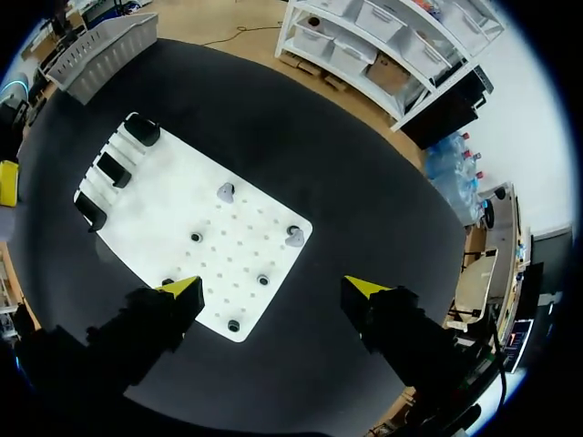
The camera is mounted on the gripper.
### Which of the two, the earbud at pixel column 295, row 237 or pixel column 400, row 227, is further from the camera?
Pixel column 400, row 227

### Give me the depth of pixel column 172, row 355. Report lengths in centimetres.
15.7 cm

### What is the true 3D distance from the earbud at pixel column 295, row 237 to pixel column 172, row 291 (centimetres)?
11.6 cm

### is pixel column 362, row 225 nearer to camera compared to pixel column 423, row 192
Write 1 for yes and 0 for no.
1

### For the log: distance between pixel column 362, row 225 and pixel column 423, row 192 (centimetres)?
15.9 cm

